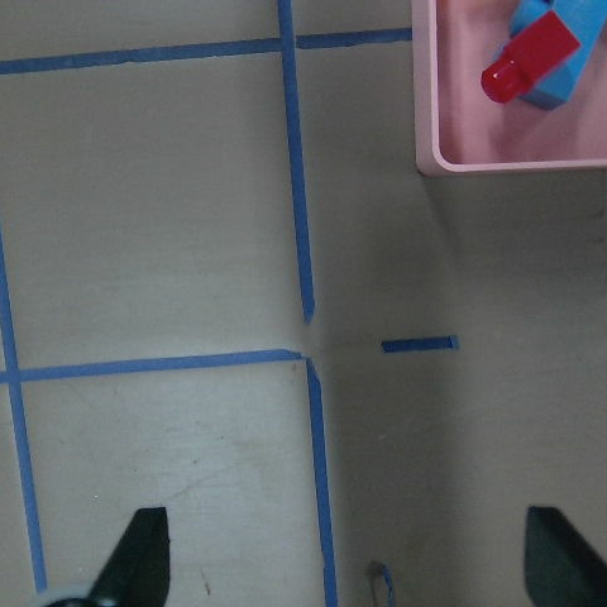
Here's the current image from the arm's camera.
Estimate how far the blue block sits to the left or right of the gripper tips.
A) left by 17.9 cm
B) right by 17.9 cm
B

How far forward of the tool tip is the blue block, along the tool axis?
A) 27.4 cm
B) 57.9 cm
A

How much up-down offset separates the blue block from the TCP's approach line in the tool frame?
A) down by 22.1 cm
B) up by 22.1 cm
B

